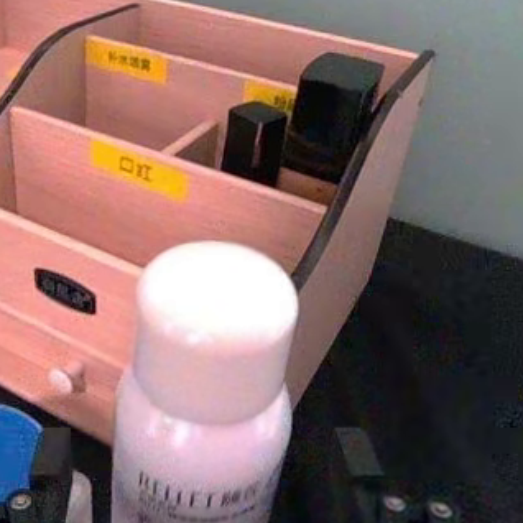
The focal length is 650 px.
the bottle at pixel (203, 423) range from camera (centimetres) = 13.8
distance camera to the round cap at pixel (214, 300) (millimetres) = 131
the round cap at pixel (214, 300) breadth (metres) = 0.032
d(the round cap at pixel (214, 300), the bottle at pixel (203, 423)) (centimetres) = 2.8
